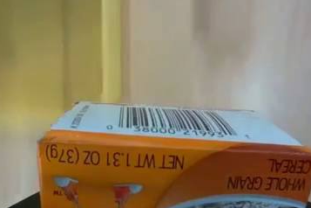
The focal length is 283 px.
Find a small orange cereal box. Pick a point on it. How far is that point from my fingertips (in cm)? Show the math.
Where the fingertips would meet: at (163, 193), depth ≈ 11.0 cm
Small orange cereal box: at (177, 202), depth ≈ 7.2 cm
Ahead = object depth − fingertip depth = 7.2 − 11.0 = -3.8 cm
Right of the fingertips ≈ 0.0 cm
Down from the fingertips ≈ -0.4 cm
Total distance = √(ahead² + right² + down²) = √((-3.8)² + 0.0² + (-0.4)²) = 3.8 cm
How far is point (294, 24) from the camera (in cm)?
18.2
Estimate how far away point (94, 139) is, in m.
0.068
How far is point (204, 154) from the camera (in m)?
0.067
